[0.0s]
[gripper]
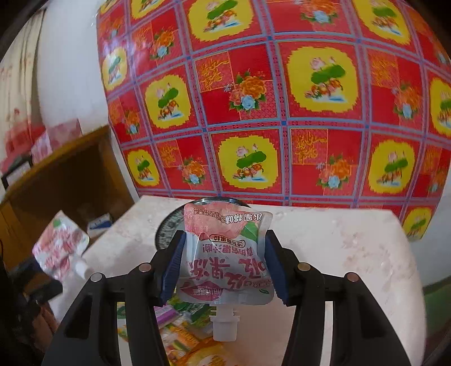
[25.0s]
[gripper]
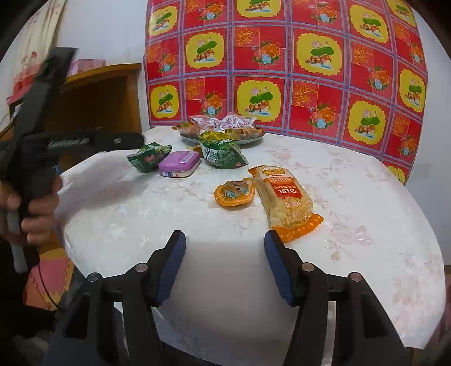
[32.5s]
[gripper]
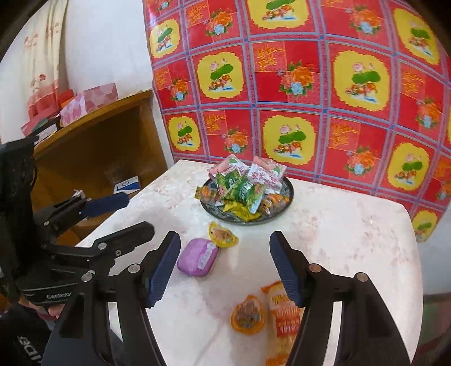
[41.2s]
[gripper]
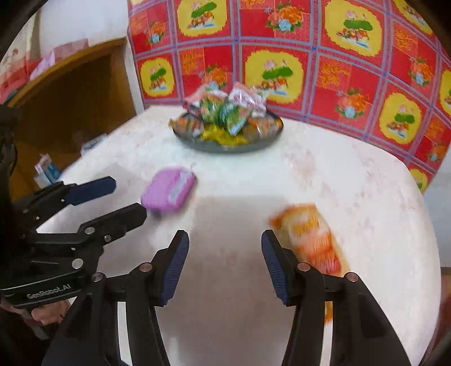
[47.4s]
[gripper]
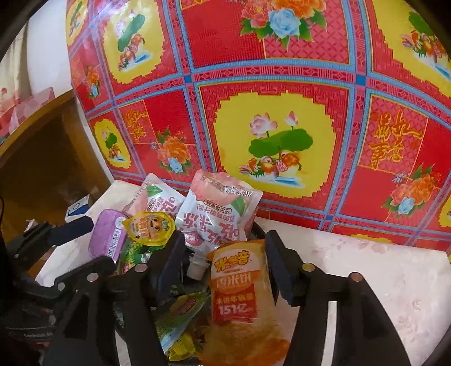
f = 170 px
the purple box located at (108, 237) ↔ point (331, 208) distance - 23.1 centimetres
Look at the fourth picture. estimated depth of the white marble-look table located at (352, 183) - 17.8 centimetres
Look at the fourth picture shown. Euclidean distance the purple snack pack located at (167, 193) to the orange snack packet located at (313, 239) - 13.0 centimetres
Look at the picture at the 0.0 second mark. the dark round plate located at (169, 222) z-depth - 31.6 centimetres
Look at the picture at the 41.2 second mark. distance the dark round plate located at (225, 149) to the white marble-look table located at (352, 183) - 17.0 centimetres
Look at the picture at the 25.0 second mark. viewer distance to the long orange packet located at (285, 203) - 13.4 centimetres
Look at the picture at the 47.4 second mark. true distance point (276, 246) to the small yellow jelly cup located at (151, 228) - 10.8 centimetres
